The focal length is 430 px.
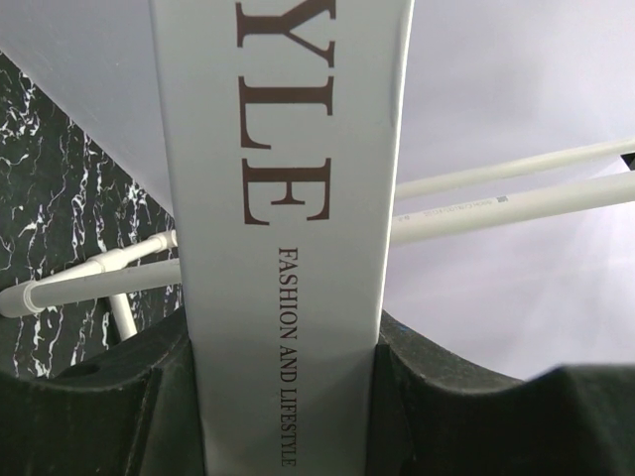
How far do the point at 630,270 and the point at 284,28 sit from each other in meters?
0.93

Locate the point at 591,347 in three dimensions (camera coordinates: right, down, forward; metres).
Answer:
(0.478, 0.191, 0.769)

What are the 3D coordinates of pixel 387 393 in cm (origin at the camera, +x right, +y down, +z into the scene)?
(1.4, 3.2, 8.8)

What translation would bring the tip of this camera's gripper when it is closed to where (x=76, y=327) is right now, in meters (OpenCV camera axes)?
(-0.318, 0.104, 0.415)

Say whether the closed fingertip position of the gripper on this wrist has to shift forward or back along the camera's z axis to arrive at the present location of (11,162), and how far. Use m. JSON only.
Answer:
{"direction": "forward", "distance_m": 0.363}

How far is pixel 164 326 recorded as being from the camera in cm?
10.0

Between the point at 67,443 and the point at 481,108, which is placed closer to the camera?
the point at 67,443

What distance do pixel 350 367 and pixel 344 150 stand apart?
50 mm

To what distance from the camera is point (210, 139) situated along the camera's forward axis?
0.08 meters

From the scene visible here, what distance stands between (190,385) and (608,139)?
3.400 feet

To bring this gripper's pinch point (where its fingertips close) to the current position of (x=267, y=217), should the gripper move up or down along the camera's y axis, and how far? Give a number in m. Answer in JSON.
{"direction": "up", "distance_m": 0.023}

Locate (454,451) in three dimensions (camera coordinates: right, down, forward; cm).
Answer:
(1.8, 2.8, 5.7)

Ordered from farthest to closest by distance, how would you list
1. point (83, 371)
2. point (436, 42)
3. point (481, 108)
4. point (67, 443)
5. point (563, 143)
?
point (563, 143) → point (481, 108) → point (436, 42) → point (83, 371) → point (67, 443)

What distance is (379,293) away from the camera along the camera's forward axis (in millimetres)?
92

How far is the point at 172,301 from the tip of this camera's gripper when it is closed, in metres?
0.76

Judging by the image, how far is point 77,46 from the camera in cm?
55.6

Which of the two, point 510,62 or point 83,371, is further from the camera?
point 510,62

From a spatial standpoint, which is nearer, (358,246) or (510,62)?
(358,246)

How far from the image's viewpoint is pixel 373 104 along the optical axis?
0.08 m

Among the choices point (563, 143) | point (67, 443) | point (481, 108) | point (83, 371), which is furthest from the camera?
point (563, 143)

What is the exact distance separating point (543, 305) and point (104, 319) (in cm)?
76.5

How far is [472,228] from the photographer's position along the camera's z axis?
0.39 meters

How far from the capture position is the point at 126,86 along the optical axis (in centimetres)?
62.8

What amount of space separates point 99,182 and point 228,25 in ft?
2.32

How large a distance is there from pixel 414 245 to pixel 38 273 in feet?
2.29

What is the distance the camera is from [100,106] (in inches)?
25.54

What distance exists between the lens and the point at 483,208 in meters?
0.38
